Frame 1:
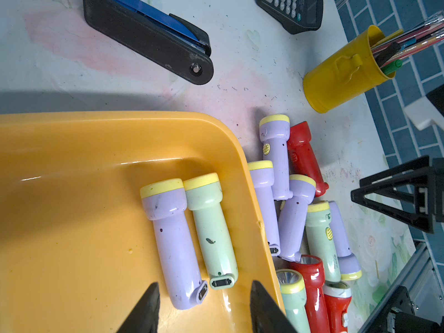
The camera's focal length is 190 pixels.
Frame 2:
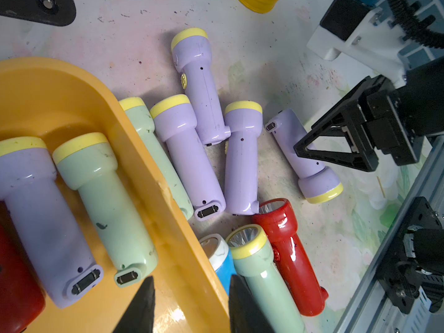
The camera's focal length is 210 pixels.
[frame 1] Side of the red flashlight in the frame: right.
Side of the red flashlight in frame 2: right.
